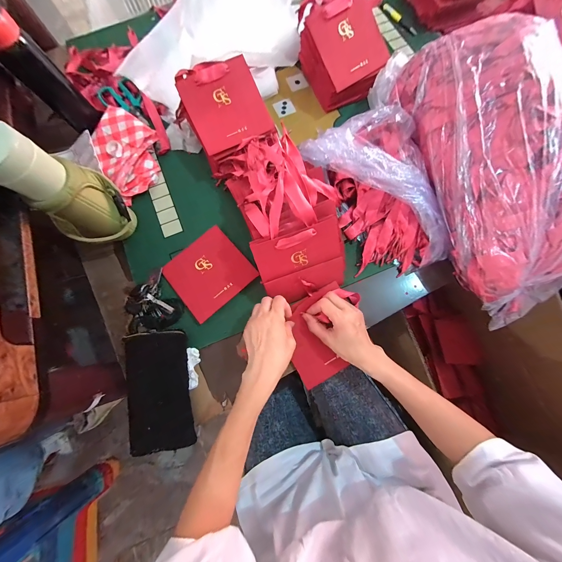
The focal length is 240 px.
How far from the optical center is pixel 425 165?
1.400 ft

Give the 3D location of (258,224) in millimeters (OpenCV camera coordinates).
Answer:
(-34, -86, 361)

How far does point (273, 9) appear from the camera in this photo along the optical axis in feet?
1.623

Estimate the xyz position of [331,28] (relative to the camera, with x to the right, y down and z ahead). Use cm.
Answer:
(9.8, -49.3, 46.4)

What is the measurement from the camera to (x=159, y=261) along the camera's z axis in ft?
1.555

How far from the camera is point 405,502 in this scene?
1.020ft

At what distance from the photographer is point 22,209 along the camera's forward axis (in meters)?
0.339

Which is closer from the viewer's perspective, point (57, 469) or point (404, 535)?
point (404, 535)

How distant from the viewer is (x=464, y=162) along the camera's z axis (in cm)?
37.5

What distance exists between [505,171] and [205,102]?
519mm

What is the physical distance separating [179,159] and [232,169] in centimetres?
14.5

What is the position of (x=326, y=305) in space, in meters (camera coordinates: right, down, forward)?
(0.074, 0.039, 0.384)

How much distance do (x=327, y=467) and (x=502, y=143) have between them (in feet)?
1.989

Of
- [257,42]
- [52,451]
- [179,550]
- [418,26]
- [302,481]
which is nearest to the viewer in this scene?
[179,550]

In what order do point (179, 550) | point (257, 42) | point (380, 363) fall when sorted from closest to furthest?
point (179, 550)
point (380, 363)
point (257, 42)

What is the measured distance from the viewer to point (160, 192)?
50.3 centimetres

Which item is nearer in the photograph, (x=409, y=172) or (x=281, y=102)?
(x=409, y=172)

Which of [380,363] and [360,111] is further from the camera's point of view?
[360,111]

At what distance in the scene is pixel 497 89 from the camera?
37.0 cm

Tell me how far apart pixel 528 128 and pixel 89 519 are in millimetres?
1346

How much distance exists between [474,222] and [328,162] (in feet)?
0.809

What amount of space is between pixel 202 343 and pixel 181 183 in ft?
1.119

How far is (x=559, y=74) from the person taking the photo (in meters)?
0.364
